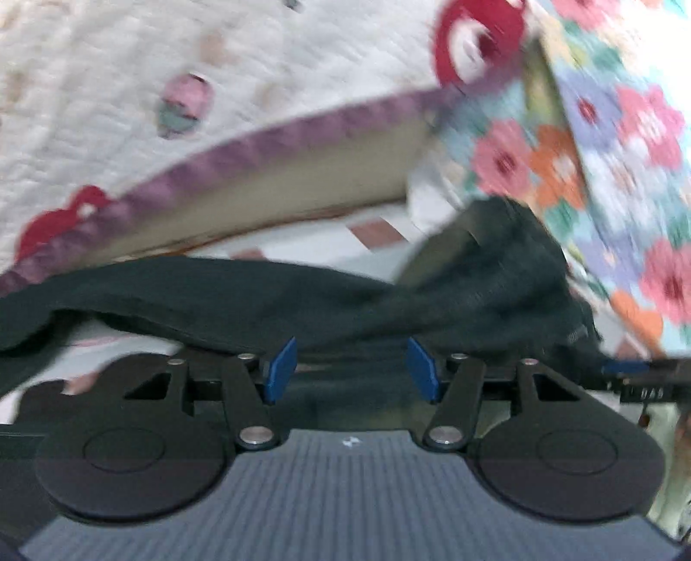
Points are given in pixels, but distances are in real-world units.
The distance from the spot at (352, 133) to the spot at (445, 69) is 16.7 centimetres.
The spot at (352, 133) appears at a camera distance of 43.7 centimetres.
Of the spot at (235, 177) and the spot at (479, 383), the more distant from the viewpoint is the spot at (235, 177).
When the spot at (445, 69) and the spot at (245, 42) are compared by camera distance, the farther is the spot at (445, 69).
From the lens, the spot at (351, 269) is about 40.5 centimetres away.
The camera is separated from the spot at (331, 543) by 3.6 centimetres.
